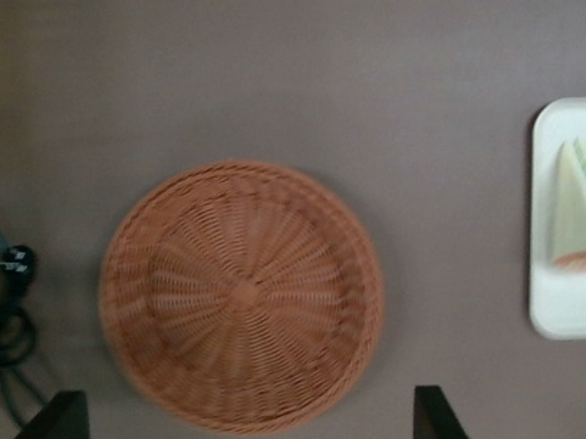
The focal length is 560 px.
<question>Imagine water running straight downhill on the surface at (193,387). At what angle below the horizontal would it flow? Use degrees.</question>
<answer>48</answer>
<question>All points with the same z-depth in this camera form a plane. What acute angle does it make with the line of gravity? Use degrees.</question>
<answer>82</answer>
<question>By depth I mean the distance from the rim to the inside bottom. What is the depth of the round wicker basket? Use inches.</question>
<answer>1.7</answer>
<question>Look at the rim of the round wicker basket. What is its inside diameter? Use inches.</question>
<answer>10.8</answer>
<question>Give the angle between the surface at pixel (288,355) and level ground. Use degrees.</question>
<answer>1</answer>
